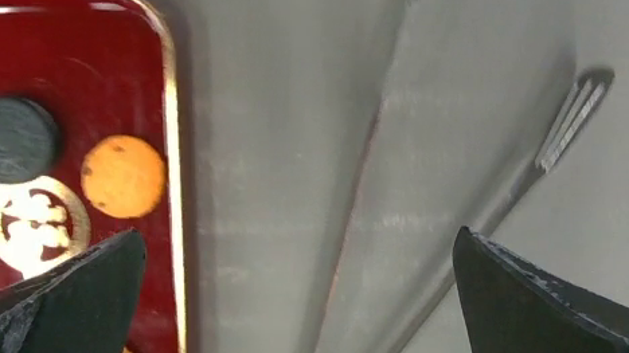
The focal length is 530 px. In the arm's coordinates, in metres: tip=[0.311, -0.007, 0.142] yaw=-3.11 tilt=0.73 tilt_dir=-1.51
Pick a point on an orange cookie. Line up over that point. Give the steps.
Orange cookie: at (121, 171)
Going straight down, the gripper lands at: (307, 172)
Gap right in the image ≈ -0.094 m
Gap up in the image ≈ 0.001 m
Image right, in the arm's axes = (cos(yaw), sin(yaw)) = (cos(-3.11), sin(-3.11)) = (-1.000, -0.032)
Image up, in the arm's axes = (-sin(yaw), cos(yaw)) = (0.032, -1.000)
Move = gap right * image right + gap up * image up = -0.094 * (-1.000, -0.032) + 0.001 * (0.032, -1.000) = (0.094, 0.002) m
Target = tip + move = (0.311, -0.007) + (0.094, 0.002) = (0.405, -0.005) m
Length of the move = sqrt(0.094^2 + 0.002^2) = 0.094 m
Lined up already (within 0.02 m)? 0.094 >= 0.02, so no
